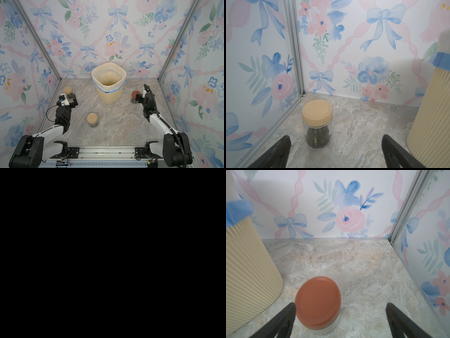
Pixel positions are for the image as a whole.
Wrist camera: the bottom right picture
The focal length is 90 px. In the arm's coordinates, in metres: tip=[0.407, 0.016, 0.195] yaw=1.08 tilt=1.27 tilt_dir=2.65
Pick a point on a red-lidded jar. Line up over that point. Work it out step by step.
Red-lidded jar: pixel (317, 302)
Spot straight below the gripper: (340, 337)
Offset right in the image ≈ -0.042 m
Offset up in the image ≈ 0.030 m
Image right, in the arm's axes = (cos(yaw), sin(yaw)) = (cos(1.08), sin(1.08)) = (0.471, 0.882)
Image up, in the arm's axes = (-sin(yaw), cos(yaw)) = (-0.882, 0.471)
Move = offset right * image right + offset up * image up = -0.042 * (0.471, 0.882) + 0.030 * (-0.882, 0.471) = (-0.046, -0.023) m
Target = tip + move = (0.407, 0.016) + (-0.046, -0.023) = (0.361, -0.007) m
Distance to move = sqrt((-0.046)^2 + (-0.023)^2) = 0.051 m
Lined up before the move (within 0.02 m)? 0.051 >= 0.02, so no
